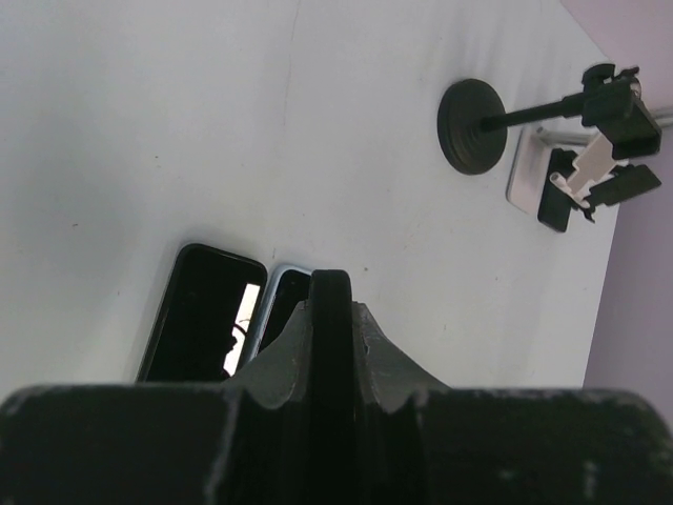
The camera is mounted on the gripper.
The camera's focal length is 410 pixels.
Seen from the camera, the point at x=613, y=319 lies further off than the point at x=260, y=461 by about 0.699 meters.
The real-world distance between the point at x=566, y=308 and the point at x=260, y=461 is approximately 0.713 meters.
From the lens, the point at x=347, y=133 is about 0.403 meters away.
